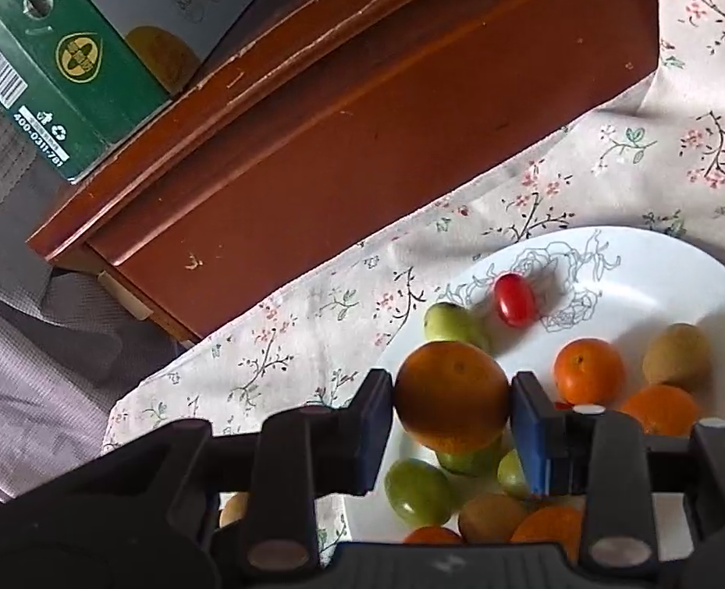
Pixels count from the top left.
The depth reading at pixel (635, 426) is 9 cm.
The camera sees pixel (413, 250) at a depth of 36 cm.
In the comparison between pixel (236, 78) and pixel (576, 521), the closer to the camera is pixel (576, 521).
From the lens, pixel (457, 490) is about 23 cm away.
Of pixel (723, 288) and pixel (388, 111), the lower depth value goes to pixel (723, 288).
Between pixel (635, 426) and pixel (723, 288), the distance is 16 cm.
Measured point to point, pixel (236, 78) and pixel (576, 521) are 26 cm apart.
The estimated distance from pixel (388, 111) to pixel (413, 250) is 9 cm.
